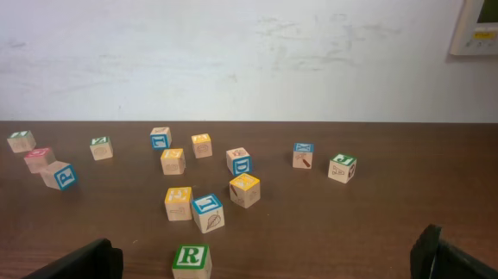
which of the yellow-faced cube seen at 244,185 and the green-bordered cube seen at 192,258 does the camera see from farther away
the yellow-faced cube
